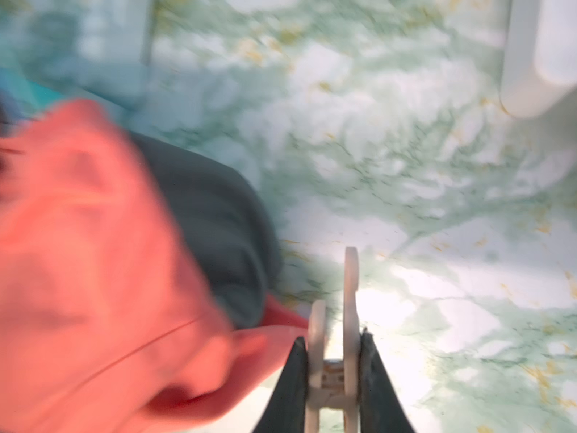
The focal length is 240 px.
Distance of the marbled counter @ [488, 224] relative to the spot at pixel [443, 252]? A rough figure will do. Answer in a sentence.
From the spot at pixel [443, 252] to the marbled counter @ [488, 224] it is 35 millimetres.
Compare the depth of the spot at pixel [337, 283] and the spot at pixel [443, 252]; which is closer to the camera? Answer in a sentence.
Between the spot at pixel [337, 283] and the spot at pixel [443, 252], the one more in the foreground is the spot at pixel [443, 252].
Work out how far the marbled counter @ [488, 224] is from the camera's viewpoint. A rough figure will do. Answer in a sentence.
In camera coordinates, the marbled counter @ [488, 224] has a depth of 156 millimetres.
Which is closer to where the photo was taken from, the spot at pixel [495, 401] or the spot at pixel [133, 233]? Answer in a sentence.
Between the spot at pixel [495, 401] and the spot at pixel [133, 233], the one more in the foreground is the spot at pixel [133, 233].
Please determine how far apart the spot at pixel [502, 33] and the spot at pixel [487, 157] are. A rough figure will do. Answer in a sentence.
The spot at pixel [502, 33] and the spot at pixel [487, 157] sit about 85 millimetres from each other.
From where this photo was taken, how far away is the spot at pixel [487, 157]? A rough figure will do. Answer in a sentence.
Along the camera's viewing axis, the spot at pixel [487, 157] is 157 millimetres out.
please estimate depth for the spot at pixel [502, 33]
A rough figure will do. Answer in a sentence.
From where the picture was taken, the spot at pixel [502, 33] is about 154 millimetres away.
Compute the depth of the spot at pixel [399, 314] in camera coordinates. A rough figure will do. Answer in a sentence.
Relative to the camera, the spot at pixel [399, 314] sits at a depth of 178 millimetres.
